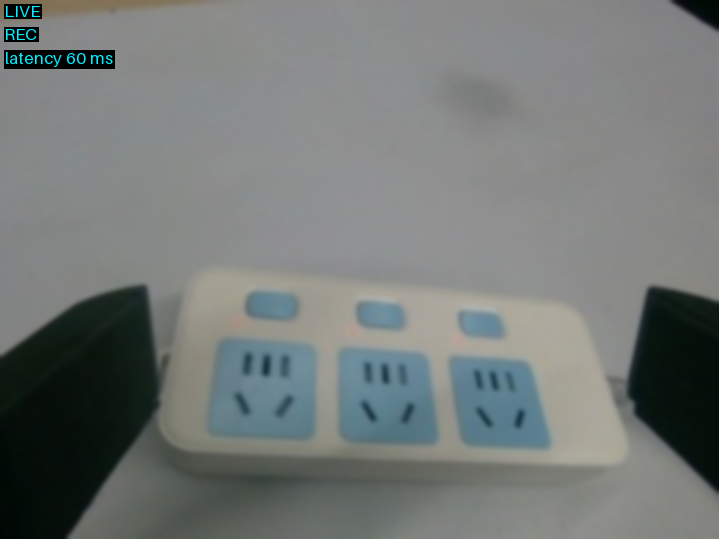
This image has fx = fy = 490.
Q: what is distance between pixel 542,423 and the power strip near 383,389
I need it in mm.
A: 60
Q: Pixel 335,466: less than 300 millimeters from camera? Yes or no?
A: yes
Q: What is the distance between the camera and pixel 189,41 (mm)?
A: 324
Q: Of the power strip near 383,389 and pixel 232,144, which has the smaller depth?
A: power strip near 383,389
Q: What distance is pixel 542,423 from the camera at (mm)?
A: 179
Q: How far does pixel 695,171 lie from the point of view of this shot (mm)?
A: 359
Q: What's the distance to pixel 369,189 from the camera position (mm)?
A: 276
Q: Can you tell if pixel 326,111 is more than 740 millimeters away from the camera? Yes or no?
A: no
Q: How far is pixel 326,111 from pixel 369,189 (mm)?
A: 71
